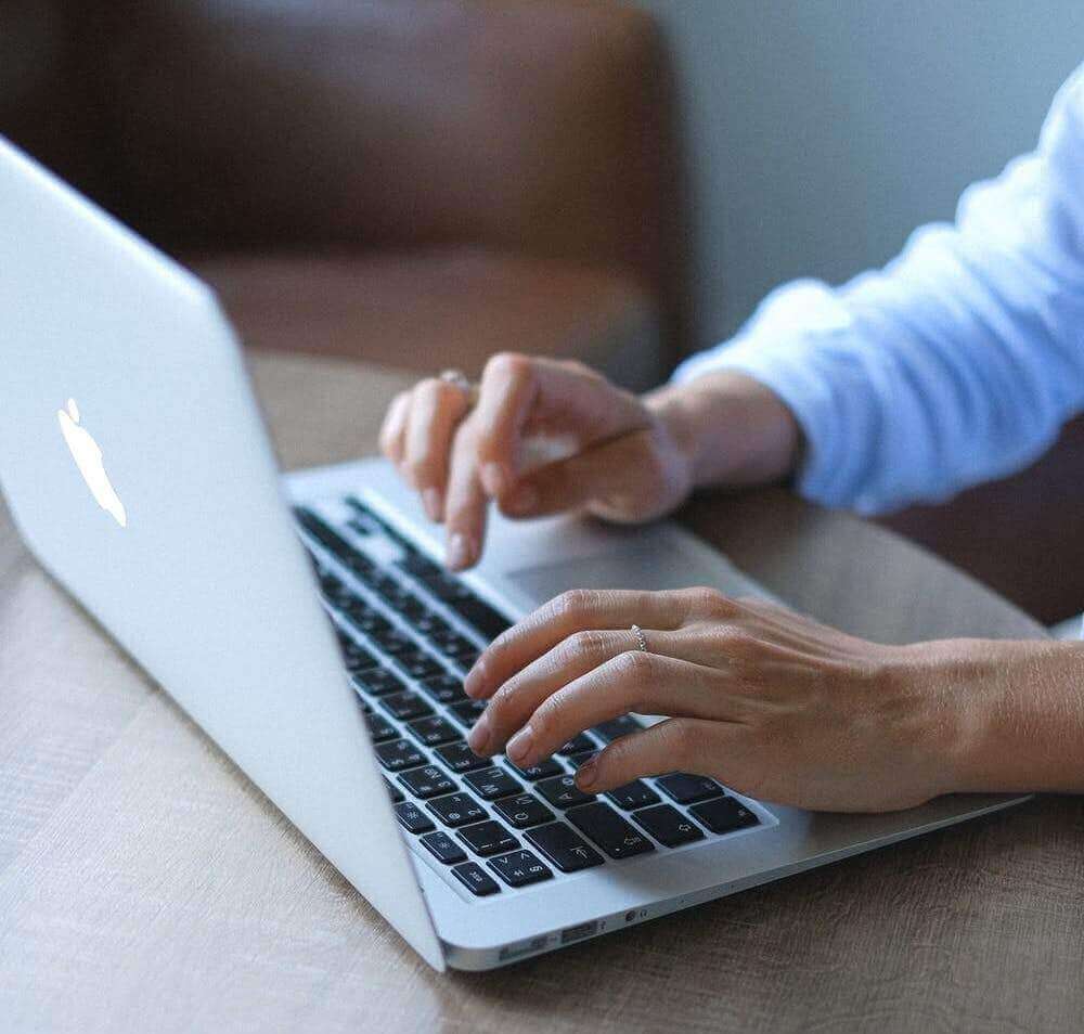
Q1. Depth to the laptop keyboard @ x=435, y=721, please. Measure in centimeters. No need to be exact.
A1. ~73 cm

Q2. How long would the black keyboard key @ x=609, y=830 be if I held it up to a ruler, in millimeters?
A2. ~25 mm

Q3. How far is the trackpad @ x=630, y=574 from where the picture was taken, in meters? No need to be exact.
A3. ~0.87 m

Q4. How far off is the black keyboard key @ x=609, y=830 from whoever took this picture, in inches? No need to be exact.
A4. ~26 in

